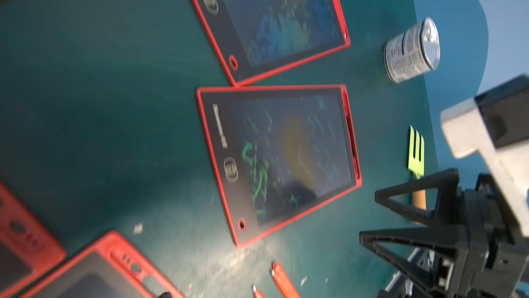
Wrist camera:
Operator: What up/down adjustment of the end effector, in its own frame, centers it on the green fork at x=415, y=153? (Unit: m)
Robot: Move 0.05 metres down.
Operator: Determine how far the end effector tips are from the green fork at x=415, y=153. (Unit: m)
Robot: I estimate 0.45 metres.
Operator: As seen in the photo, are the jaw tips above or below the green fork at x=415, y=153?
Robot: The jaw tips appear below the green fork at x=415, y=153 in the photo.
